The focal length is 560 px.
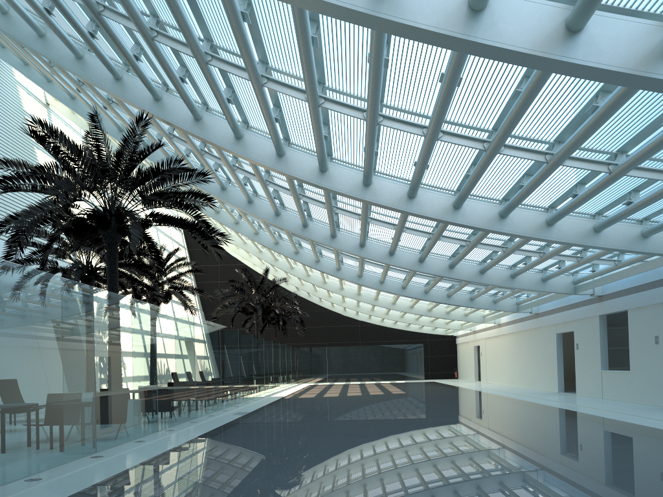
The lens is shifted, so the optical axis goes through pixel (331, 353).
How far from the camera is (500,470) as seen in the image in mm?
6809

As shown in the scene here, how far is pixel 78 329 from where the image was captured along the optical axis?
27.7ft

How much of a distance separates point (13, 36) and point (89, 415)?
8.93 m

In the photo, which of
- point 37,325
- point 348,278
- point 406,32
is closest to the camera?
point 406,32

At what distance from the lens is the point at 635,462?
7107 mm

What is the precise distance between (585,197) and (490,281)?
7956 millimetres

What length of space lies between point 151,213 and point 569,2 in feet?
32.7

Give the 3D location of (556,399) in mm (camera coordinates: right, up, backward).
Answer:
(7124, -1461, -17874)

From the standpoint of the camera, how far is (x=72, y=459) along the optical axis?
8.18 meters

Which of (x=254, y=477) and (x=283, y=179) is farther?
(x=283, y=179)

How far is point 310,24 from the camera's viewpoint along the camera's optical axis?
23.5ft

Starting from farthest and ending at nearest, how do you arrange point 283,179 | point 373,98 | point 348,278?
1. point 348,278
2. point 283,179
3. point 373,98

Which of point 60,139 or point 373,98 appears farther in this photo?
point 60,139

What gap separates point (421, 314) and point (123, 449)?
22344 millimetres

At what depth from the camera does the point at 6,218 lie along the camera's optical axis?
1246cm

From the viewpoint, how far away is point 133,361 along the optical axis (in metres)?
10.5

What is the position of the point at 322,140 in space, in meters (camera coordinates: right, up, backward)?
(-0.17, 3.82, -10.10)

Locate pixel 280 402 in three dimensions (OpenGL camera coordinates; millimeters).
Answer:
(-1897, -1820, -20804)

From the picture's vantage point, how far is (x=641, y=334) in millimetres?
15150

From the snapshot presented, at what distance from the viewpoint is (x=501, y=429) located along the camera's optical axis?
35.8 feet

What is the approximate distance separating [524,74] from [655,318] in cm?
982

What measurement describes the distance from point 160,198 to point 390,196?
4613 millimetres

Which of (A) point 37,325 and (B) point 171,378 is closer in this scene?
(A) point 37,325
